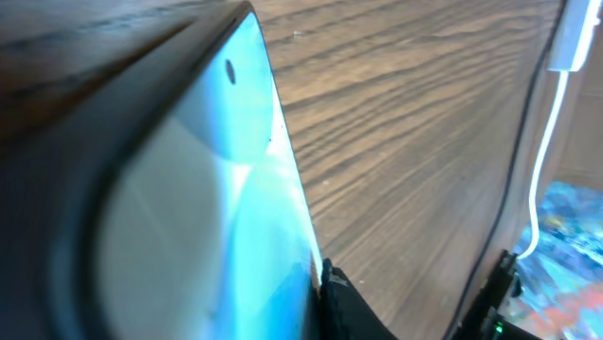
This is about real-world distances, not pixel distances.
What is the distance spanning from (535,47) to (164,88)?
36.1cm

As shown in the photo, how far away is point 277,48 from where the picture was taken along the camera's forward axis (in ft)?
0.304

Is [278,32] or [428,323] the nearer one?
[278,32]

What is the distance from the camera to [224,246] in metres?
0.071

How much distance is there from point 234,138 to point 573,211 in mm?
995

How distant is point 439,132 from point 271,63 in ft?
0.452

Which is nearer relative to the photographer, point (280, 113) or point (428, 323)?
point (280, 113)

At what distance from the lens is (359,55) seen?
12.0 centimetres

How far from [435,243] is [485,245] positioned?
0.186 meters

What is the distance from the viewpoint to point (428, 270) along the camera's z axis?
0.244 m

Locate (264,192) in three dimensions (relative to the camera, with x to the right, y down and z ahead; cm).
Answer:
(-1.0, 0.6, 8.4)

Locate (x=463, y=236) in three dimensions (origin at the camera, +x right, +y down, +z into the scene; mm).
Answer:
(155, 63, 293)

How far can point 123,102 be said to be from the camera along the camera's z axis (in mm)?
63

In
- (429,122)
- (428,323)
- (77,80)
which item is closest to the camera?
(77,80)

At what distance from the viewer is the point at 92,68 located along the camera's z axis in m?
0.063

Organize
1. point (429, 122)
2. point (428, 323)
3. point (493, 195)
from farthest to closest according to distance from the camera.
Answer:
point (493, 195)
point (428, 323)
point (429, 122)

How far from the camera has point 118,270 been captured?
0.058m

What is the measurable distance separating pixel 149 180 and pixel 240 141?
0.077 ft

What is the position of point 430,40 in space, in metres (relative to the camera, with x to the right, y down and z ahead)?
(0.065, -0.065, 0.155)

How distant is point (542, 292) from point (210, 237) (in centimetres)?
115.3

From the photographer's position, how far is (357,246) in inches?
6.15

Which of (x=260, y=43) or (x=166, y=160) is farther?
(x=260, y=43)

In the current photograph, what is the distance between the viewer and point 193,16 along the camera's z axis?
7.4cm
